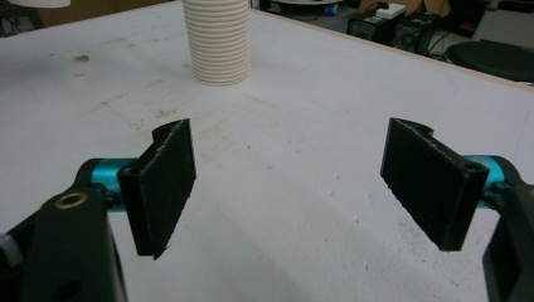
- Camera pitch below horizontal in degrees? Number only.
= 42
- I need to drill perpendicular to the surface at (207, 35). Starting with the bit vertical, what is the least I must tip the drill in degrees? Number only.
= 87
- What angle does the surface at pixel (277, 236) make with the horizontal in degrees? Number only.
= 0
